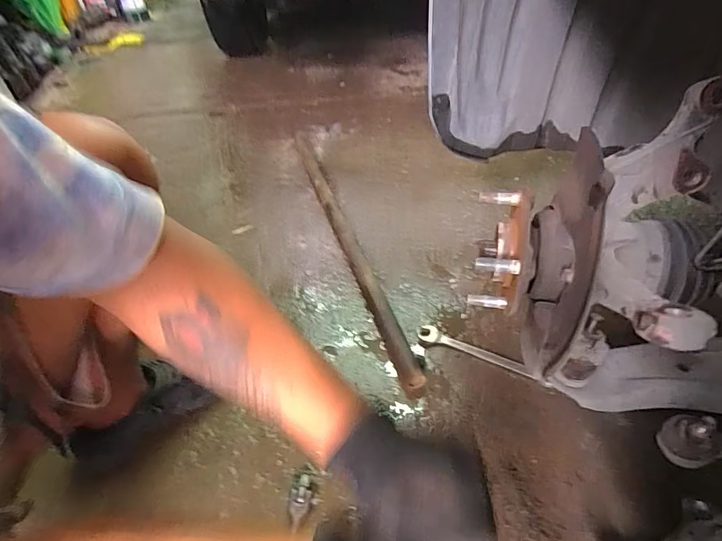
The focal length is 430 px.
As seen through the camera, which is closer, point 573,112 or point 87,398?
point 87,398

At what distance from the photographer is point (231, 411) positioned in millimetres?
679

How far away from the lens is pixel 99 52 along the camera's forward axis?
2.04 meters

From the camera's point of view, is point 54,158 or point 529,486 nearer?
point 54,158

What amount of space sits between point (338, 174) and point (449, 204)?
1.101ft

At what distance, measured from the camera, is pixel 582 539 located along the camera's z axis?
0.52m

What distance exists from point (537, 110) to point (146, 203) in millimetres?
556

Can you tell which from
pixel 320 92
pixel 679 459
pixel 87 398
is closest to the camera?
pixel 679 459

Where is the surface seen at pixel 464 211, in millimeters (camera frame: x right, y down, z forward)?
(240, -138, 1006)

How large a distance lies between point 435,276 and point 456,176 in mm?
391

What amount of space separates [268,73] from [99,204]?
1.77 metres

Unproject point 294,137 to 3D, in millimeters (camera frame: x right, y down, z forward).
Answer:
(-205, -412, 1336)

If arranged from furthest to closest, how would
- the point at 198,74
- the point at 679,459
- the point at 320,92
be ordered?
the point at 198,74 > the point at 320,92 > the point at 679,459

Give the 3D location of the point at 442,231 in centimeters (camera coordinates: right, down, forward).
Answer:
(18.2, -8.6, 96.0)

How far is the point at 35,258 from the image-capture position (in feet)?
0.74

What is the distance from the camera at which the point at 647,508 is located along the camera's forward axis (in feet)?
1.71

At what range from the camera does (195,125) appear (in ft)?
4.91

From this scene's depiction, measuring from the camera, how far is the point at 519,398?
0.66 m

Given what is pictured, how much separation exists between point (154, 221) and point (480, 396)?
56.6cm

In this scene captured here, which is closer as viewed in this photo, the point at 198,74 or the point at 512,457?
the point at 512,457

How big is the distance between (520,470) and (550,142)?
1.535 ft

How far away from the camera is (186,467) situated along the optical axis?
0.62m

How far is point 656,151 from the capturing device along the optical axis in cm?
34.6
